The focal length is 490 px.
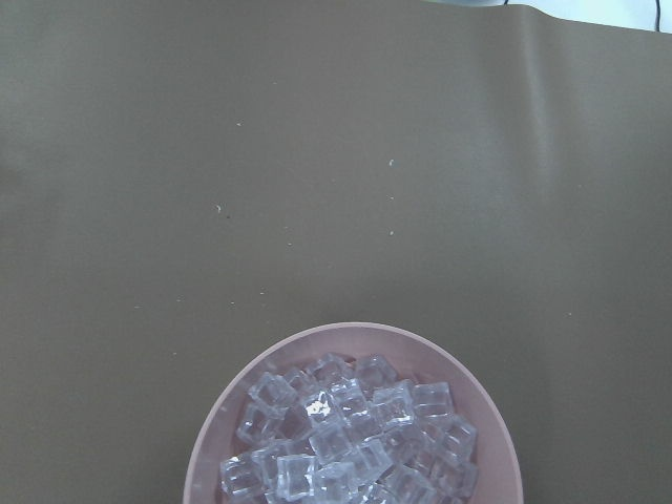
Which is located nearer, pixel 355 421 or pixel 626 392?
pixel 355 421

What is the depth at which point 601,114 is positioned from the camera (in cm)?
51.3

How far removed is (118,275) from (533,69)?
1.506 ft

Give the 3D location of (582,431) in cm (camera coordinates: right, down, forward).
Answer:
(20.5, 14.7, 40.7)

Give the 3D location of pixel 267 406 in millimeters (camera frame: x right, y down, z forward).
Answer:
(-46, 102, 327)

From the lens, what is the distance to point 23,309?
0.377m

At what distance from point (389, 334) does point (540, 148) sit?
287 millimetres

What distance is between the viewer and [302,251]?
422 millimetres

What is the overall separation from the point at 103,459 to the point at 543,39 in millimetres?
581

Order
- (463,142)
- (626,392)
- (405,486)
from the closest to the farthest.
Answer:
(405,486)
(626,392)
(463,142)

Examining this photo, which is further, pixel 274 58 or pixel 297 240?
pixel 274 58

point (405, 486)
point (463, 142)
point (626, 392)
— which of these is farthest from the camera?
point (463, 142)

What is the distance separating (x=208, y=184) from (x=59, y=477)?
0.250 meters

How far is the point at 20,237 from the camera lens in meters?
0.393

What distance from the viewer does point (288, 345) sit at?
308 millimetres

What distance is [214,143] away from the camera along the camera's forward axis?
1.452 ft

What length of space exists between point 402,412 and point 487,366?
0.378ft

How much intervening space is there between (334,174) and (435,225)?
0.339ft

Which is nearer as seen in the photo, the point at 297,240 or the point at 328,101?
the point at 297,240

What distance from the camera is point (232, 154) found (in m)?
0.441

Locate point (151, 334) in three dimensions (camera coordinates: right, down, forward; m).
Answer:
(-0.145, 0.063, 0.384)

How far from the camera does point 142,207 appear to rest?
41.5 centimetres

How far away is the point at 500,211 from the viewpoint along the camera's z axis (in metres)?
0.461
